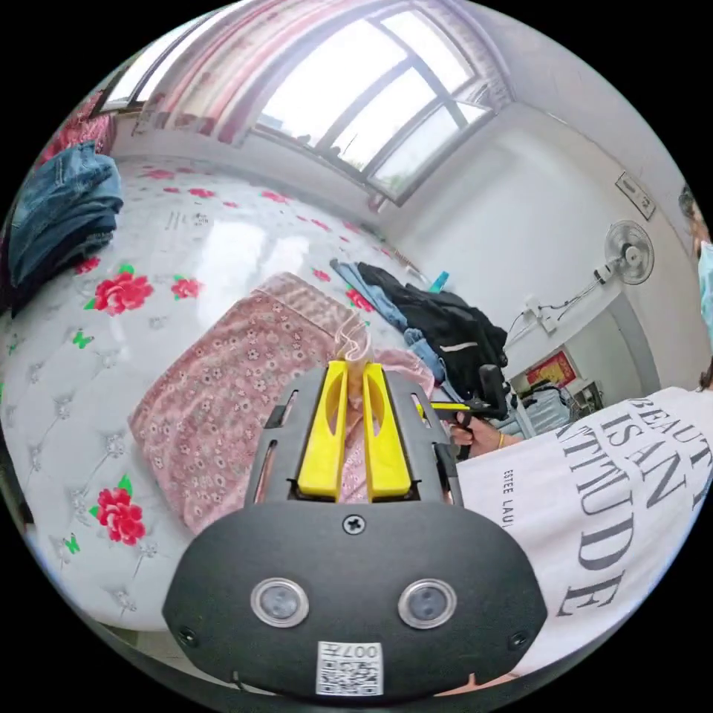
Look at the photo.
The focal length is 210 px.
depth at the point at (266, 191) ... 103.6 cm
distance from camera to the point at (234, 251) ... 51.2 cm
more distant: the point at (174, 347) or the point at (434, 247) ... the point at (434, 247)
